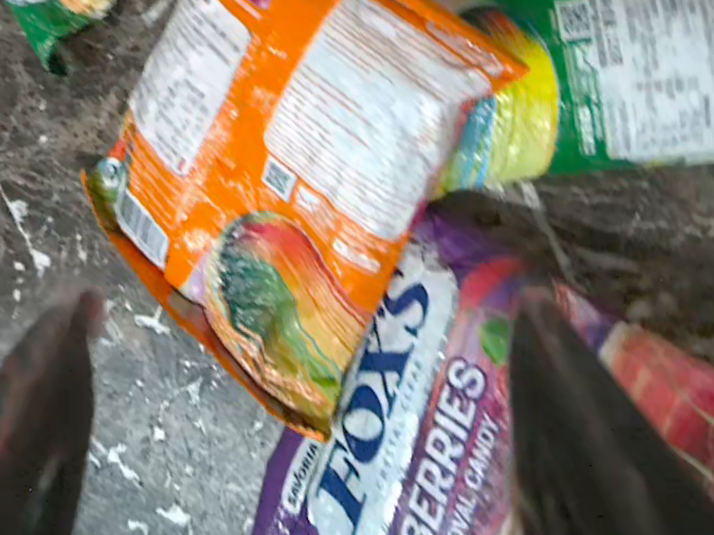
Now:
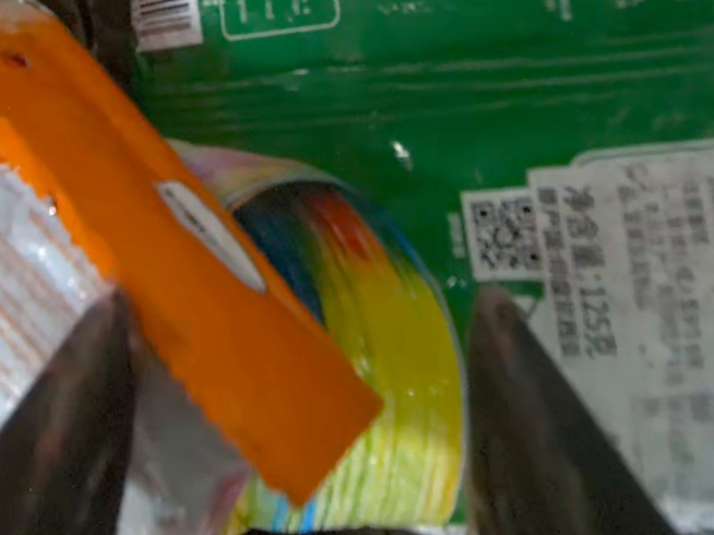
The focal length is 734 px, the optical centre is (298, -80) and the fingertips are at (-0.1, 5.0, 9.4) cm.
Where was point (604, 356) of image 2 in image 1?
[618, 65]
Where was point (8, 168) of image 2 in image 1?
out of view
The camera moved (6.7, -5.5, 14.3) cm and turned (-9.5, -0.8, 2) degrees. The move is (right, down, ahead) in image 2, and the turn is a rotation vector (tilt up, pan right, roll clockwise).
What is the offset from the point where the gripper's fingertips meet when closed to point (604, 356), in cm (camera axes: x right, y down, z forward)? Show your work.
Same point in image 1: (618, 65)
Lens distortion: small
With the camera's turn undone = (618, 65) rotated by (9.5, 0.8, -2) degrees = (627, -69)
Disparity in y = -69 - 356 = -425 px
Pixels from centre = -69 - (-80) = 11 px
Depth = (focal length * move down - pixels from centre * move ahead) / disparity = (734 * (-5.5) - 11 * 14.3) / (-425) = (-4037 - 157.3) / (-425) = -4194.3 / (-425) = 9.9 cm
Right of the camera ≈ 4.1 cm
Down from the camera ≈ 5.5 cm
From the fingertips = (right, down, depth) - fingertips = (4.1, 5.5, 9.9) - (-0.1, 5.0, 9.4) = (4.2, 0.5, 0.5) cm
Between the fingers? maybe
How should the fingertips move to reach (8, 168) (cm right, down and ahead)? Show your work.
Same point in image 1: out of view, so can't triangulate
Depth ≈ 11.1 cm
Right of the camera ≈ -4.4 cm
Down from the camera ≈ 3.5 cm
From the fingertips = (right, down, depth) - fingertips = (-4.4, 3.5, 11.1) - (-0.1, 5.0, 9.4) = (-4.3, -1.5, 1.7) cm
Between the fingers? no
